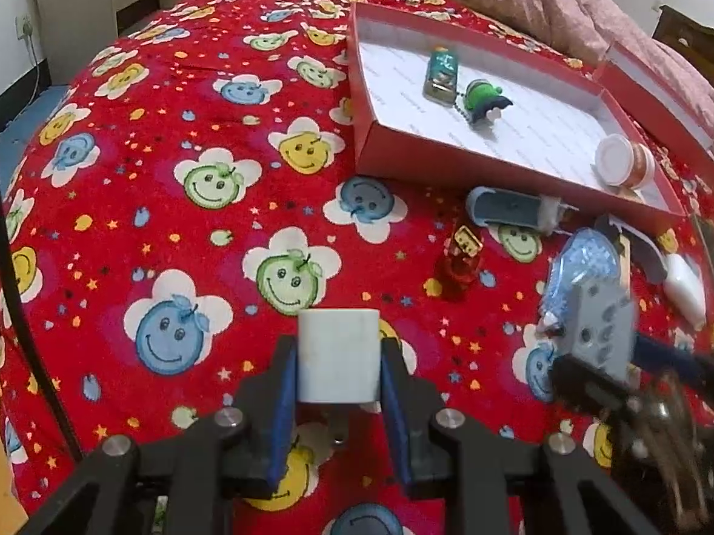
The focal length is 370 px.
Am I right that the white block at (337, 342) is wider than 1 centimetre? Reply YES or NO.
YES
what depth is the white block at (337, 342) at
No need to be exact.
The distance from the camera to the white block at (337, 342) is 11 centimetres.
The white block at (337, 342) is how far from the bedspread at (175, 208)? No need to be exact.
The distance from the bedspread at (175, 208) to the white block at (337, 342) is 10 centimetres.
